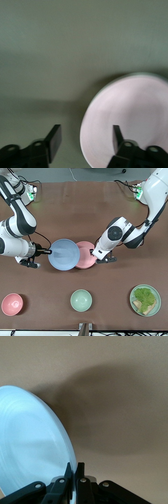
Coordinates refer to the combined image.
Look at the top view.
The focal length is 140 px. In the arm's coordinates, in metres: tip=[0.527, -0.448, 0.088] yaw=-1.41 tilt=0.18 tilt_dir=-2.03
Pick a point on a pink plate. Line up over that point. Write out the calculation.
Pink plate: pixel (136, 115)
Going straight down, the gripper lands at: (83, 119)
Offset right in the picture ≈ 0.092 m
Offset up in the picture ≈ -0.007 m (measured in the arm's xy plane; from this camera angle, the point appears above the landing spot)
Picture right, in the arm's axes = (cos(yaw), sin(yaw)) = (cos(-1.41), sin(-1.41)) = (0.160, -0.987)
Picture up, in the arm's axes = (-sin(yaw), cos(yaw)) = (0.987, 0.160)
Move = offset right × picture right + offset up × picture up = 0.092 × (0.160, -0.987) + (-0.007) × (0.987, 0.160) = (0.008, -0.092) m
Goal = tip + move = (0.527, -0.448) + (0.008, -0.092) = (0.535, -0.540) m
Distance to move = √(0.008² + (-0.092)²) = 0.092 m
Already lined up (within 0.02 m)? 0.092 ≥ 0.02, so no
